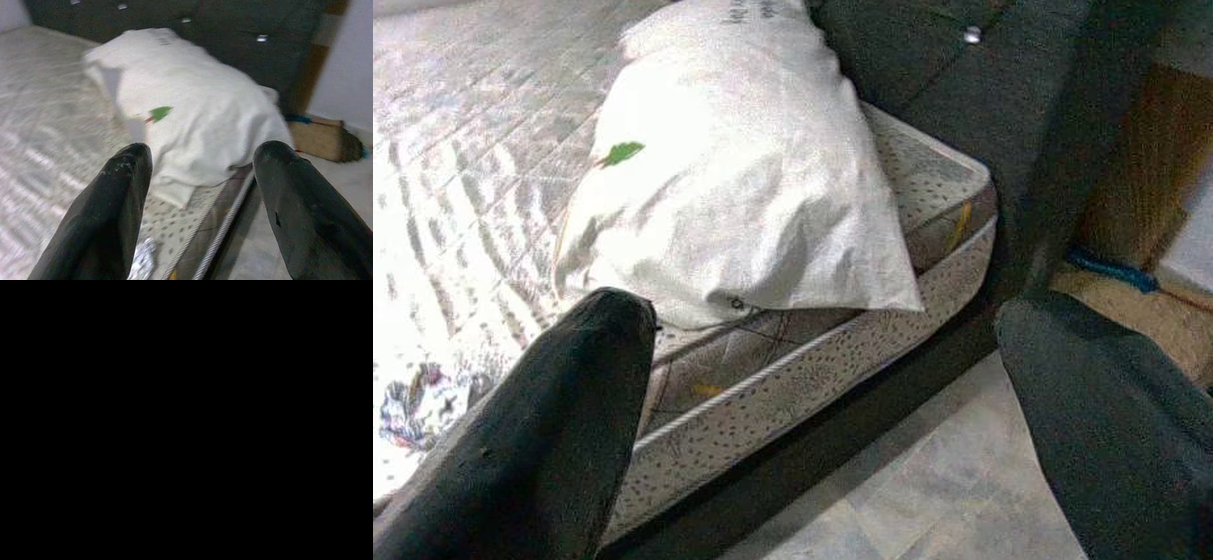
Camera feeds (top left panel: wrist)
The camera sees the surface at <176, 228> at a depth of 443 mm.
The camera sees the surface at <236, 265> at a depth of 794 mm.
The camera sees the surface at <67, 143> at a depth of 613 mm.
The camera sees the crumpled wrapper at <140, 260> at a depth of 400 mm.
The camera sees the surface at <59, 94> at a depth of 791 mm.
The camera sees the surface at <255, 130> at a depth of 519 mm.
